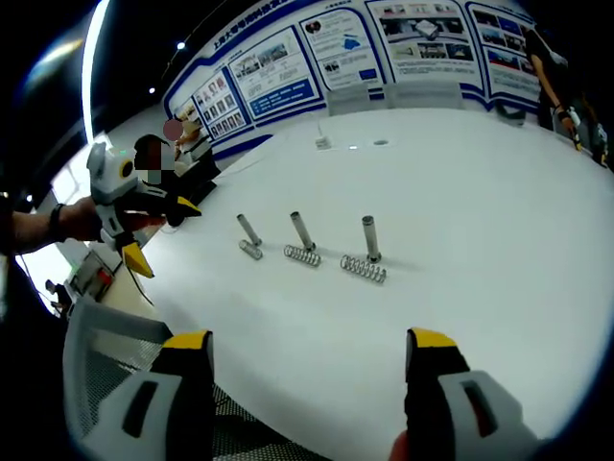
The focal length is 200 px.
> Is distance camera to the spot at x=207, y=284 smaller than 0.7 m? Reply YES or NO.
YES
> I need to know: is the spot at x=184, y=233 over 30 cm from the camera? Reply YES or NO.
YES
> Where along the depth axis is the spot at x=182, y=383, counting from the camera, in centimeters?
5 cm
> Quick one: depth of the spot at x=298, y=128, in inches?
40 in
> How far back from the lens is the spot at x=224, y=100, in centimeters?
241 cm
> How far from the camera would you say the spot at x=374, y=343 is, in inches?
6 in
